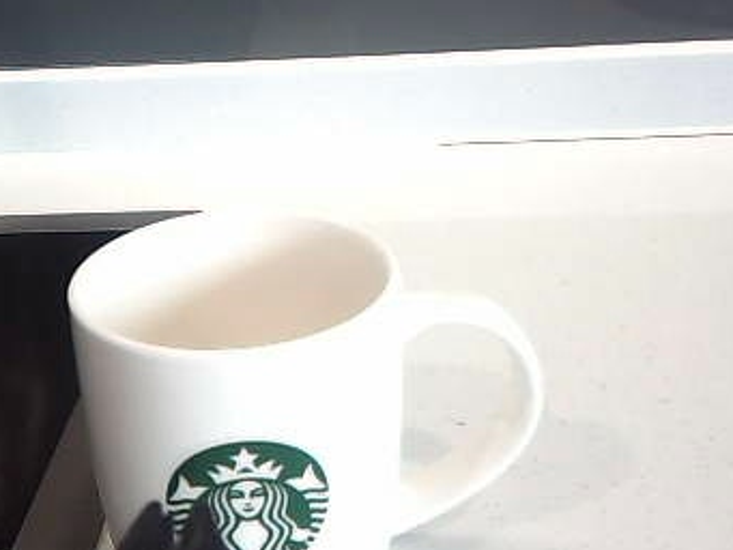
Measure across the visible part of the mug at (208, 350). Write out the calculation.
Actual size ≈ 12.7 cm
Opposite edges: (86, 261), (433, 515)
Apparent size = √((433 − 86)² + (515 − 261)²) = 430 px
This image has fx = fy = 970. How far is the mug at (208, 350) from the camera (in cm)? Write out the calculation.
Distance from the camera = focal length × actual size ÷ apparent size = 970 × 12.7 ÷ 430 = 28.6 cm
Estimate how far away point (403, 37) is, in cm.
61.8
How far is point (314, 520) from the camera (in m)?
0.241
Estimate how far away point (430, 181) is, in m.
0.548
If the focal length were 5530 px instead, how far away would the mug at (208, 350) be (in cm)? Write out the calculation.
Distance from the camera = focal length × actual size ÷ apparent size = 5530 × 12.7 ÷ 430 = 163.3 cm
